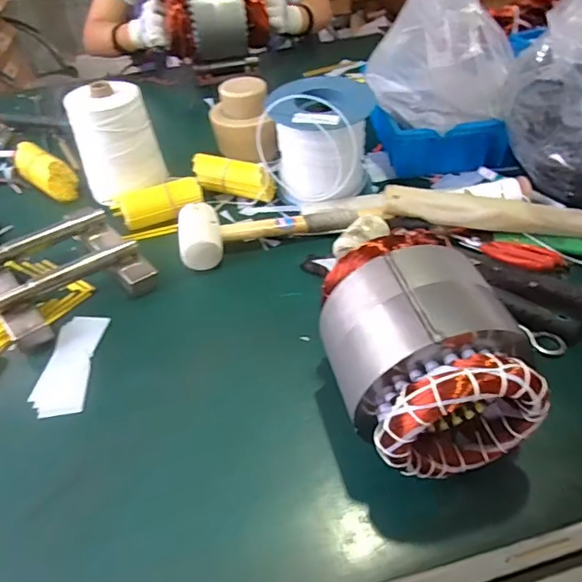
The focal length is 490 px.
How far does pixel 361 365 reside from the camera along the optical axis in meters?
0.398

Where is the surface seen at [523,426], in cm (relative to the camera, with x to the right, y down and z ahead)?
(18.8, 10.9, 39.7)

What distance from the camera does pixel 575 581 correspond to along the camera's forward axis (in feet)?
2.276

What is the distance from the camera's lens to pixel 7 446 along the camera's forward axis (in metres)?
0.475

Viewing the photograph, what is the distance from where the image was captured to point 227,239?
66.3cm

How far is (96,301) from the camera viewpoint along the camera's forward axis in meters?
0.619

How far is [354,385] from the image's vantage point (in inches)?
15.93

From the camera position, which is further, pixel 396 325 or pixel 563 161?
pixel 563 161

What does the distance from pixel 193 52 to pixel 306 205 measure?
1.691ft

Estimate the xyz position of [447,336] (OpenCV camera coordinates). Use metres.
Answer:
(0.115, 0.033, 0.360)

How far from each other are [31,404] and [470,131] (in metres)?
0.651

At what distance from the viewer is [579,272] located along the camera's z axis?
0.598 m

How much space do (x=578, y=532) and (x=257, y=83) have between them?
0.793 m

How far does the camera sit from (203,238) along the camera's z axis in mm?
624

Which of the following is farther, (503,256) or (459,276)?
(503,256)

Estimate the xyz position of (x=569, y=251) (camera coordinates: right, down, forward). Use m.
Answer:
(0.356, -0.051, 0.628)

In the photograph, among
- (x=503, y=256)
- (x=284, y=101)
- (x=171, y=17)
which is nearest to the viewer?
(x=503, y=256)

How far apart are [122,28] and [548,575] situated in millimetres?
1302

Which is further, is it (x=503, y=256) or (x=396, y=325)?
(x=503, y=256)

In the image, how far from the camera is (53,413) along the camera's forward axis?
1.639 feet

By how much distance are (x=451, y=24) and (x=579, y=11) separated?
0.476ft

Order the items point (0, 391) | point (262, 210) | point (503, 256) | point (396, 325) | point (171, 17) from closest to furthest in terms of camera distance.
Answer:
point (396, 325), point (0, 391), point (503, 256), point (262, 210), point (171, 17)

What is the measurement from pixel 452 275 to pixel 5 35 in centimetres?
197.0
